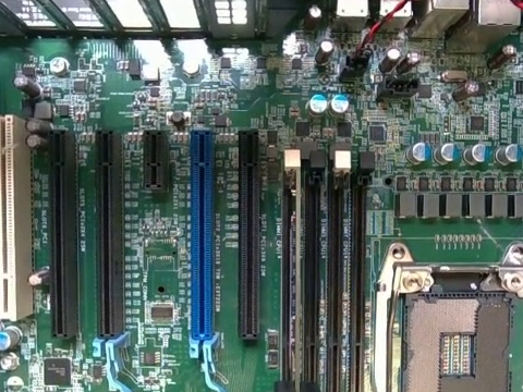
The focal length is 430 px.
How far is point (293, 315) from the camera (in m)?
0.20
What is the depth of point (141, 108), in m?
0.19
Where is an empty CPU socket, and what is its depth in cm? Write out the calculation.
Pixel: (458, 348)
Edge pixels: (405, 354), (508, 357)
Size in pixels = sqrt((508 - 405)^2 + (357 - 354)^2) = 103 px
True size: about 4.8 cm
Distance from the camera = focal length * true size / size in pixels = 430 * 4.8 / 103 = 20.0 cm
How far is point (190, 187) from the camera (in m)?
0.19
